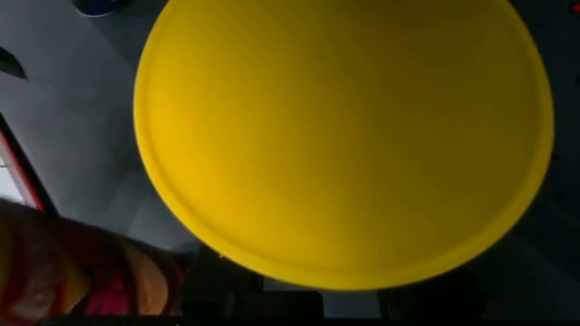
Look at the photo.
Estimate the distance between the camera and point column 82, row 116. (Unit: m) Point column 82, row 116 is at a depth of 0.308 m.
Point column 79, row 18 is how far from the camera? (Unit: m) Along the camera's viewing axis, point column 79, row 18 is 0.376 m out.
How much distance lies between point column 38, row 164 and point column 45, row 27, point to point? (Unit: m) The direct distance between point column 38, row 164 and point column 45, row 27 works out to 0.203 m.
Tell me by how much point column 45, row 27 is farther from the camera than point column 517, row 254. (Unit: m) The depth of point column 45, row 27 minus the depth of point column 517, row 254 comes out to 0.138 m.
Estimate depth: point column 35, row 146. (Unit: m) Point column 35, row 146 lies at roughly 0.295 m from the camera.
